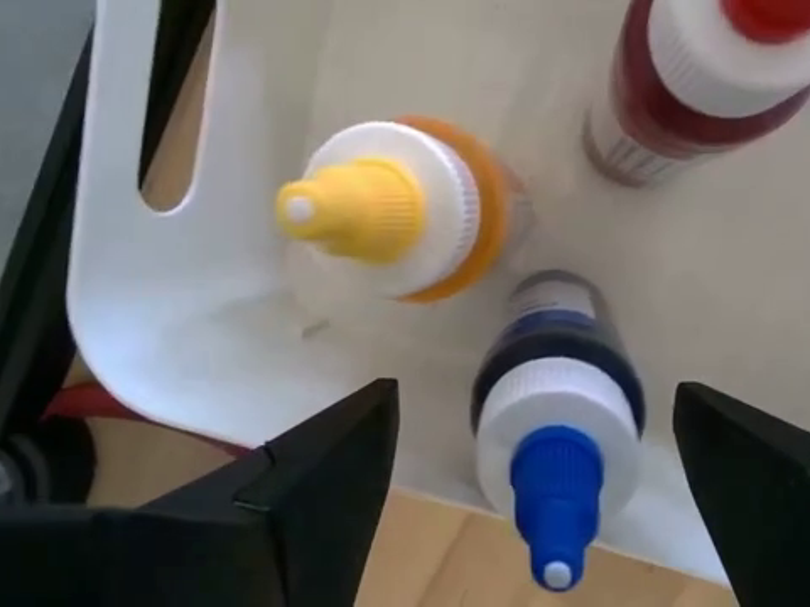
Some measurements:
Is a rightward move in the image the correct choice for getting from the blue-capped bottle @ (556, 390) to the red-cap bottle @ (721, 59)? Yes.
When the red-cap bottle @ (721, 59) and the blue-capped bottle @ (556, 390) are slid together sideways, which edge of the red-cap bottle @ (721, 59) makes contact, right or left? Left.
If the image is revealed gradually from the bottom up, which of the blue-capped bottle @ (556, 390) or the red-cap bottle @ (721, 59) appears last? The red-cap bottle.
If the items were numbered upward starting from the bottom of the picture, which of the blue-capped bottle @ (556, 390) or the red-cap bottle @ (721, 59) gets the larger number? The red-cap bottle.
